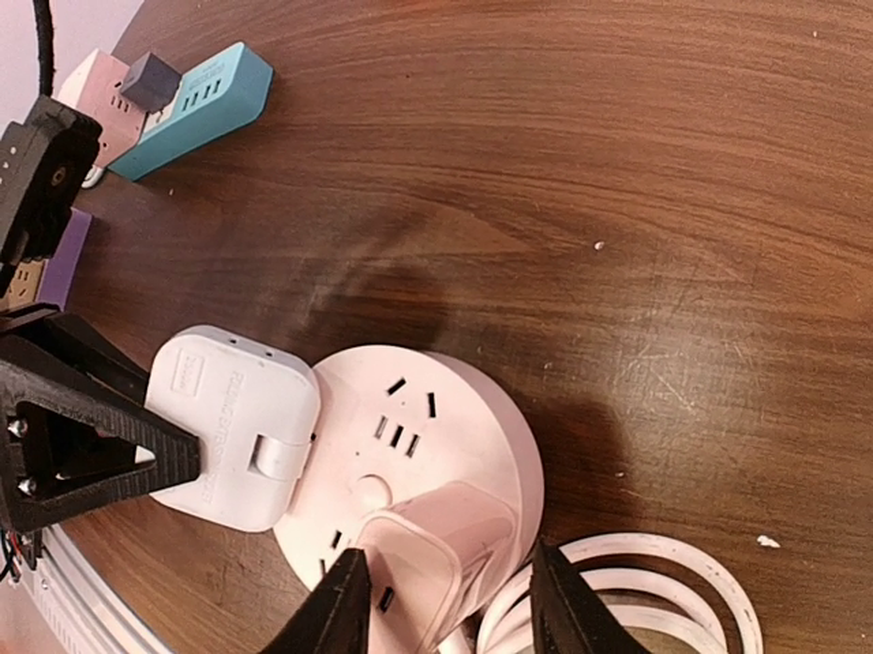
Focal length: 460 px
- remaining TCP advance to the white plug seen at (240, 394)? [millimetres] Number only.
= 49
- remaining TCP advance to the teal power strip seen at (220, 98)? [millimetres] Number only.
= 205
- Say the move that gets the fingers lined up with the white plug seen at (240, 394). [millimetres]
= 64 left; 14 up
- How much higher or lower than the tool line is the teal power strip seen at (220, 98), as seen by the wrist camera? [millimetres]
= 118 up
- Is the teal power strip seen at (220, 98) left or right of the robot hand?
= left
